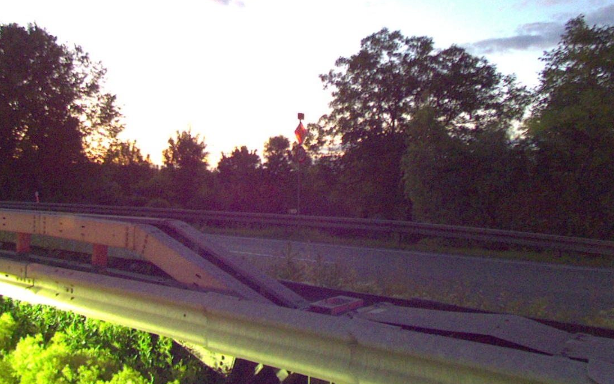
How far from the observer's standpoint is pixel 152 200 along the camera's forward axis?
59271mm

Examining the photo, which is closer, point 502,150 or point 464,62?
point 502,150

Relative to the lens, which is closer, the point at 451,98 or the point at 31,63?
the point at 451,98

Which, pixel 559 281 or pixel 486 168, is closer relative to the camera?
pixel 559 281

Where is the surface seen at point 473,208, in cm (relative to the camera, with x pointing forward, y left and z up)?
(1894, -526, -49)

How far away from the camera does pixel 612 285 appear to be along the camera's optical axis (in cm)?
1032

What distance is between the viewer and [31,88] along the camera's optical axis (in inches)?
1210

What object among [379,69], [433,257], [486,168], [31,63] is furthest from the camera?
[31,63]

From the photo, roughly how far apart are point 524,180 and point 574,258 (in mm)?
4988

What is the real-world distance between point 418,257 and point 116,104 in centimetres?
2886

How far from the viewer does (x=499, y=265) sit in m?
12.9

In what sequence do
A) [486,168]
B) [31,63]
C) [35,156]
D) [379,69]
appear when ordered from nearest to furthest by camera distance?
[486,168] < [35,156] < [379,69] < [31,63]

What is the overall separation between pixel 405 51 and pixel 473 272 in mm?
26392

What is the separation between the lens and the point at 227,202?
128ft

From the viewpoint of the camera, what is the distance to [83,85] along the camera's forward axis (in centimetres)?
3238

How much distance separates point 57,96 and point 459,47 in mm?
23797

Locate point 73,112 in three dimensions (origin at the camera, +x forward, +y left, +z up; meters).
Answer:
(35.55, 15.55, 5.16)

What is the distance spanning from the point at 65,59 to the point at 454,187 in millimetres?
26026

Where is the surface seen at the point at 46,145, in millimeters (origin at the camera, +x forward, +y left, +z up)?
(31597, 15479, 2650)

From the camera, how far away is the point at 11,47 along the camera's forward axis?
31746 millimetres

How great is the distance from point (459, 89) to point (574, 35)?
16.8 meters

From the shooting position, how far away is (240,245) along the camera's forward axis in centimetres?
1565

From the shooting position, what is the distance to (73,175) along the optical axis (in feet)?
116
